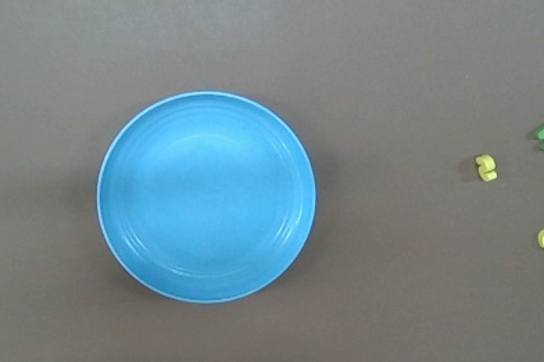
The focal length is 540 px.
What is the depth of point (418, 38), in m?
0.482
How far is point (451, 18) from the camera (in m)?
0.480
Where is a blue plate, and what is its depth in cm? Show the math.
Location: (207, 192)
Endpoints: (97, 196), (314, 196)
Span in the image = 314 - 97 = 217 px
True span ≈ 19.4 cm
Distance = focal length · true span / span in the image = 540 · 19.4 / 217 = 48.3 cm
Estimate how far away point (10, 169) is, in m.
0.490
